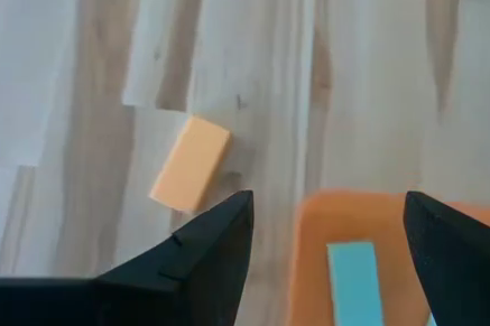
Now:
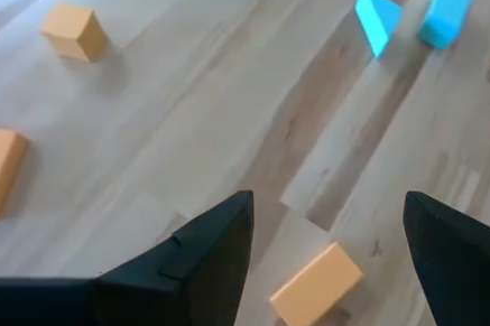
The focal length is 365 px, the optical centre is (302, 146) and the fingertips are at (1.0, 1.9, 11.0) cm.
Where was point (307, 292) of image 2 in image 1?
[182, 172]
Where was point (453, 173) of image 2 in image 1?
[287, 1]
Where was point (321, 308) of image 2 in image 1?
[203, 180]
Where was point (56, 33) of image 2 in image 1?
out of view
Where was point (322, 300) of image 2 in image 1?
[200, 172]
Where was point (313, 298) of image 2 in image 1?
[191, 174]
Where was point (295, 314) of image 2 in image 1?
[181, 196]
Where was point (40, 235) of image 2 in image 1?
out of view
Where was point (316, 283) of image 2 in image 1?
[188, 160]
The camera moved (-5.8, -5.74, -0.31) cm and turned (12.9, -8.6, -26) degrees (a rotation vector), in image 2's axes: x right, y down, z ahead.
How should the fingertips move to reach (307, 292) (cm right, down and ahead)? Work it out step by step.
In image 1: (182, 172)
Lens distortion: small
Without the rotation = (182, 172) rotated by (-12.9, 8.6, 26) degrees = (219, 208)
Shift in x = 219 - 307 = -88 px
Pixels from centre = 219 - 302 = -83 px
Depth = (focal length * move right - pixels from centre * move ahead) / shift = (365 * (-5.8) - (-83) * (-0.31)) / (-88) = (-2117 - 25.73) / (-88) = -2142.73 / (-88) = 24.3 cm
Right of the camera = (x - centre x) * depth / focal length = (307 - 302) * 24.3 / 365 = 0.3 cm
Down from the camera = (y - centre y) * depth / focal length = (292 - 146) * 24.3 / 365 = 9.7 cm
From the fingertips = (right, down, depth) - fingertips = (0.3, 9.7, 24.3) - (1.0, 1.9, 11.0) = (-0.7, 7.8, 13.3) cm
Between the fingers? no
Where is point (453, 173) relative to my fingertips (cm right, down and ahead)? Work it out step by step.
In image 1: (287, 1)
Lens distortion: small
Without the rotation = (287, 1) rotated by (-12.9, 8.6, 26) degrees = (384, 105)
Shift in x = 384 - 453 = -69 px
Pixels from centre = 384 - 302 = 82 px
Depth = (focal length * move right - pixels from centre * move ahead) / shift = (365 * (-5.8) - 82 * (-0.31)) / (-69) = (-2117 - (-25.42)) / (-69) = -2091.58 / (-69) = 30.3 cm
Right of the camera ~ 12.7 cm
Down from the camera ~ 2.2 cm
From the fingertips = (right, down, depth) - fingertips = (12.7, 2.2, 30.3) - (1.0, 1.9, 11.0) = (11.7, 0.3, 19.3) cm
Between the fingers? no
